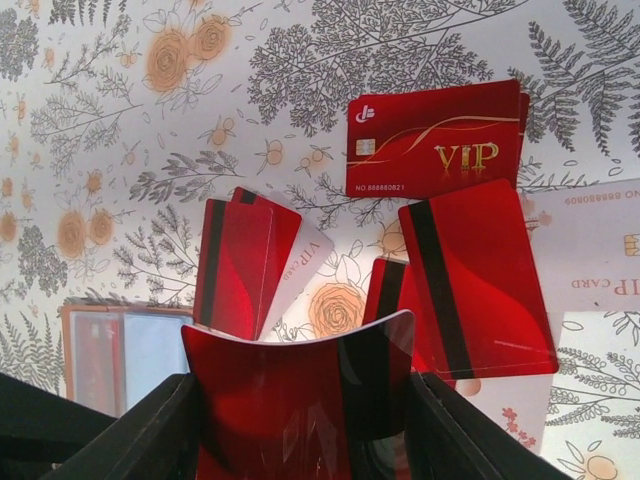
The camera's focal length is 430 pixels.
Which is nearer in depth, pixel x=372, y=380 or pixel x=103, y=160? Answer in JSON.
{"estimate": "pixel x=372, y=380"}

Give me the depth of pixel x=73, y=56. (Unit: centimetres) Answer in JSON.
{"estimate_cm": 35.7}

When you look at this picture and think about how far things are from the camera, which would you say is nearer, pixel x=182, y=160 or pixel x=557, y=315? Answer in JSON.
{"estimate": "pixel x=557, y=315"}

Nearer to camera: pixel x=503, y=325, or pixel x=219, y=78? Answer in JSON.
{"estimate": "pixel x=503, y=325"}

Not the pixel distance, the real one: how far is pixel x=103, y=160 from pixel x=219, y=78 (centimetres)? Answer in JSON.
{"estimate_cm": 13.0}

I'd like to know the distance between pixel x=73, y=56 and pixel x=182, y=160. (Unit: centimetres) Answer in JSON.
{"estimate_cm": 16.4}

